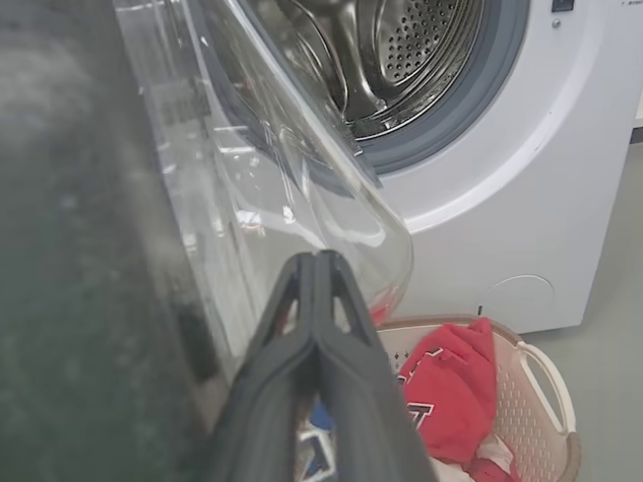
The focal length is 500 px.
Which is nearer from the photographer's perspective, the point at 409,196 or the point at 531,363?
the point at 409,196

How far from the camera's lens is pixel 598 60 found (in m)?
0.503

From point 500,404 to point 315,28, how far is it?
2.134 feet

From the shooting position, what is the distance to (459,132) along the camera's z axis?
0.561m

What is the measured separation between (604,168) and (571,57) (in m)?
0.146

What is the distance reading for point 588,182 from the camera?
0.587m

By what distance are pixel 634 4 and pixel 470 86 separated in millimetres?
175

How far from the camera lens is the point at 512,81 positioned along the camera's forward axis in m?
0.533

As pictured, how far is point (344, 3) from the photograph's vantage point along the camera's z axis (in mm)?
830

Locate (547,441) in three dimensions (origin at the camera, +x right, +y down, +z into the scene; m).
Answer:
(0.228, 0.205, 0.498)

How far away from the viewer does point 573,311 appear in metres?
0.714

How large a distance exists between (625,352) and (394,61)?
60.9cm

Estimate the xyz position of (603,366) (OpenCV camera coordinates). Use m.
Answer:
(0.407, 0.182, 0.703)

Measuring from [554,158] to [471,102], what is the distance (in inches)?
4.72

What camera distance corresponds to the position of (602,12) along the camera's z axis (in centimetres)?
48.0

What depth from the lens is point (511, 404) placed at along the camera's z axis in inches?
22.55

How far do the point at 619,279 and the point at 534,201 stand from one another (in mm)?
373

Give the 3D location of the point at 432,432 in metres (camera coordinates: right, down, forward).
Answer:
(0.112, 0.195, 0.504)

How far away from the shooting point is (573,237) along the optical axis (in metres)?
0.636
